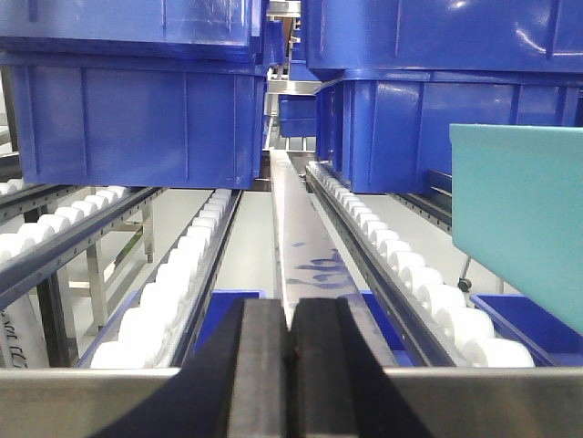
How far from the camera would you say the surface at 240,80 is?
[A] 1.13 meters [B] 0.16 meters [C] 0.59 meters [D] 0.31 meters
[C] 0.59 meters
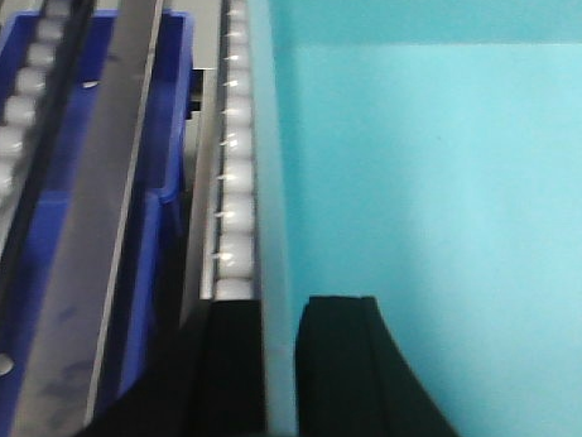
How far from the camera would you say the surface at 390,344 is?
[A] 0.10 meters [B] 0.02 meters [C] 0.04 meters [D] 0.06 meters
[A] 0.10 meters
